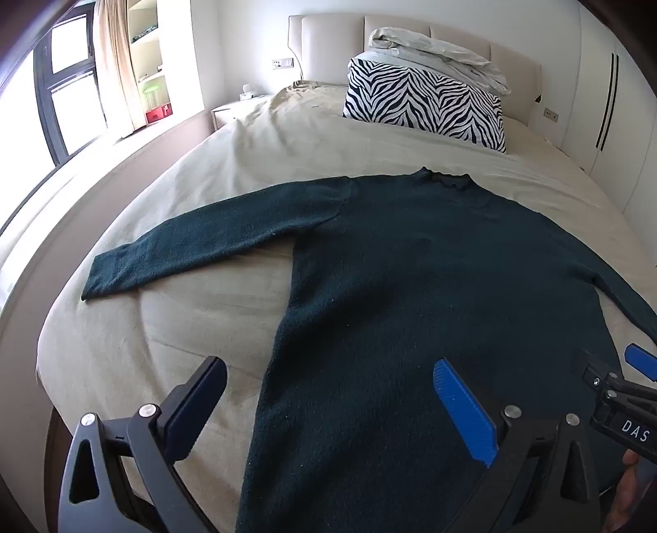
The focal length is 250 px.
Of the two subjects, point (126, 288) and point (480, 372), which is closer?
point (480, 372)

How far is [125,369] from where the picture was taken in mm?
182

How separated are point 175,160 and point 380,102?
1.257 metres

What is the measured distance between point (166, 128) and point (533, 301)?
73.13 inches

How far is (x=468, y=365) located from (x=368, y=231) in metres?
0.192

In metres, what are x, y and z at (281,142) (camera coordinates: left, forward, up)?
(0.113, 0.524, 0.335)

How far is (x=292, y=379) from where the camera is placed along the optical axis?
19.0cm

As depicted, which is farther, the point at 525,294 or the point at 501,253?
the point at 501,253

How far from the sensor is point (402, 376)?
0.189 metres

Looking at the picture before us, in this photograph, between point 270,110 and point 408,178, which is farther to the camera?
point 270,110

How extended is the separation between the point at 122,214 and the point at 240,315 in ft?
1.281

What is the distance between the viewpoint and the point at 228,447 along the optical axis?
0.499 feet

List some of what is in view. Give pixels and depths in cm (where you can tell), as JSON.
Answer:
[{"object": "window", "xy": [62, 82]}, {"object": "beige sheet", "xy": [197, 320], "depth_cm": 22.2}, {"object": "dark teal knitted sweater", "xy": [411, 267], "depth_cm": 26.8}, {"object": "zebra-striped pillow", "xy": [427, 103], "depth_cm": 62.1}]

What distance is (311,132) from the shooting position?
0.570m

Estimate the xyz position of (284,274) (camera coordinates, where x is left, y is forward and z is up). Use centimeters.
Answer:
(4.6, 25.9, 0.9)

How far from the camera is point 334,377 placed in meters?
0.192

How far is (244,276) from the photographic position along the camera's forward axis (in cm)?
25.6

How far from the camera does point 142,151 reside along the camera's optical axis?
928 millimetres
